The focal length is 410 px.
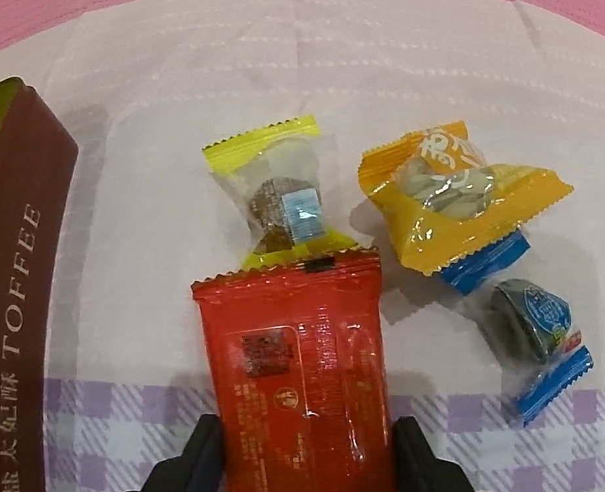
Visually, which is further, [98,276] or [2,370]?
[98,276]

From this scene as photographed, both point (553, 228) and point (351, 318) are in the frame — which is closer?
point (351, 318)

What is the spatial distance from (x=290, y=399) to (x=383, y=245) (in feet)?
0.21

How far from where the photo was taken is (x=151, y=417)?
119 millimetres

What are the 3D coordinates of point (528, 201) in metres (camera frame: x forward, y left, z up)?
(0.107, -0.067, 0.016)

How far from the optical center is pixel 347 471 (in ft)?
0.33

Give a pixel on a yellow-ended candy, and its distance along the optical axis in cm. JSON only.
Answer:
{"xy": [281, 202], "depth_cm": 12.5}

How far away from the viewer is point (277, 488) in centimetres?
9.9

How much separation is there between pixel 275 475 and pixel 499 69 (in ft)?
0.69

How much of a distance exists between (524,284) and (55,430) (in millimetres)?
173

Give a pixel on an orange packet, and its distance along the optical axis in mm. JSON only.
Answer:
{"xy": [456, 202], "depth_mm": 107}

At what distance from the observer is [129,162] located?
0.536 feet

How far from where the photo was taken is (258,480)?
10.0cm

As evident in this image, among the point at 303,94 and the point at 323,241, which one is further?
the point at 303,94

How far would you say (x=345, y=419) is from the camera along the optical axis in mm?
104

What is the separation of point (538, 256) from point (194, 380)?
13.4cm

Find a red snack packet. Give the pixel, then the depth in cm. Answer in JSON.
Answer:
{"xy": [308, 413], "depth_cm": 10.6}

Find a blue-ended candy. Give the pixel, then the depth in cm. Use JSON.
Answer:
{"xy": [528, 327], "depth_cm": 10.8}

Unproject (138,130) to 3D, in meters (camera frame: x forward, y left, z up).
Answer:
(0.171, 0.074, 0.055)

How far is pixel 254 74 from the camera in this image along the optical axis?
181 mm

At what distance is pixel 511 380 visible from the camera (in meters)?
0.12
